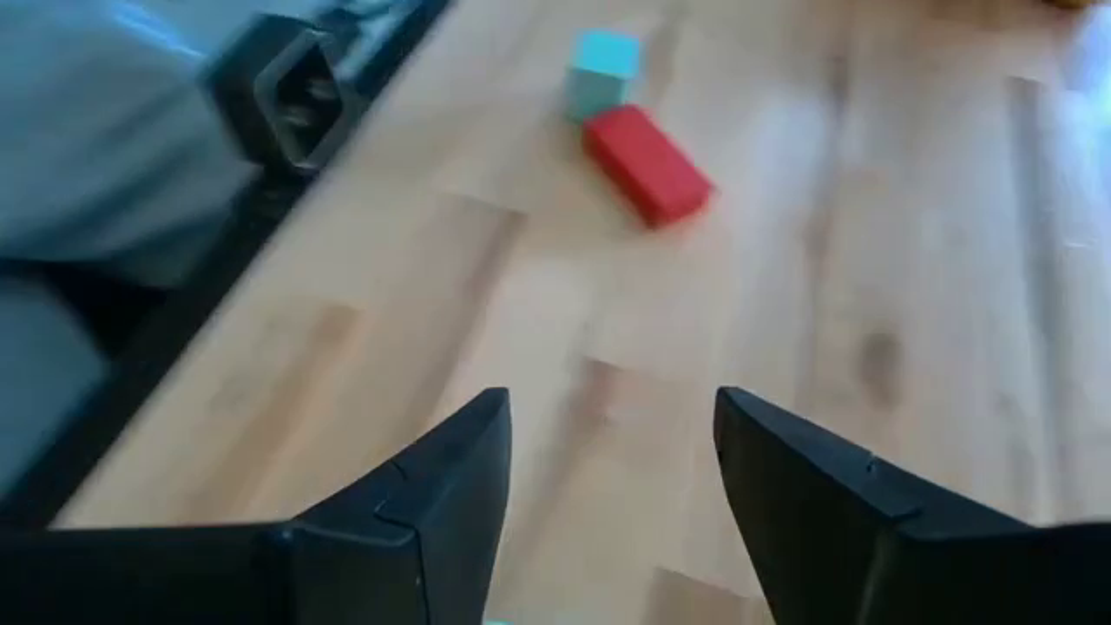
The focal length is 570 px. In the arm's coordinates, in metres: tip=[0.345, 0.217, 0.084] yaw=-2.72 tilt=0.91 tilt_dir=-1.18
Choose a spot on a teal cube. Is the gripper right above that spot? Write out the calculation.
Teal cube: pixel (603, 70)
Spot straight below the gripper: (587, 514)
Gap right in the image ~ 0.007 m
Gap up in the image ~ 0.184 m
Image right, in the arm's axes = (cos(yaw), sin(yaw)) = (cos(-2.72), sin(-2.72)) = (-0.912, -0.409)
Image up, in the arm's axes = (-sin(yaw), cos(yaw)) = (0.409, -0.912)
Move = gap right * image right + gap up * image up = 0.007 * (-0.912, -0.409) + 0.184 * (0.409, -0.912) = (0.069, -0.171) m
New position = tip + move = (0.345, 0.217) + (0.069, -0.171) = (0.414, 0.046) m
Distance to move = sqrt(0.069**2 + (-0.171)**2) = 0.184 m
Lined up (within 0.02 m)? 0.184 >= 0.02, so no
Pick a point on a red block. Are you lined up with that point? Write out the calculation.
Red block: pixel (643, 162)
Spot straight below the gripper: (587, 514)
Gap right in the image ~ 0.026 m
Gap up in the image ~ 0.146 m
Image right, in the arm's axes = (cos(yaw), sin(yaw)) = (cos(-2.72), sin(-2.72)) = (-0.912, -0.409)
Image up, in the arm's axes = (-sin(yaw), cos(yaw)) = (0.409, -0.912)
Move = gap right * image right + gap up * image up = 0.026 * (-0.912, -0.409) + 0.146 * (0.409, -0.912) = (0.036, -0.144) m
New position = tip + move = (0.345, 0.217) + (0.036, -0.144) = (0.381, 0.073) m
Distance to move = sqrt(0.036**2 + (-0.144)**2) = 0.148 m
Lined up (within 0.02 m)? 0.148 >= 0.02, so no
